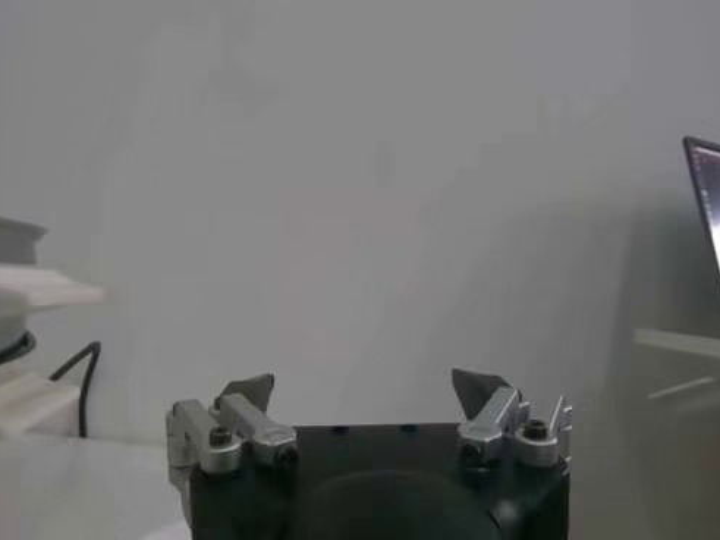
In terms of distance from the camera, does the spot at [49, 429] exceed the spot at [666, 330]? (Y/N)
=> N
In terms of distance from the camera, does the spot at [110, 504] exceed the spot at [569, 320]? (Y/N)
=> N
How much distance separates the camera from the spot at [490, 214] in meters?
=> 0.607 meters
How far off is the spot at [233, 44] from whoever took this picture in meters?
=> 0.546 meters
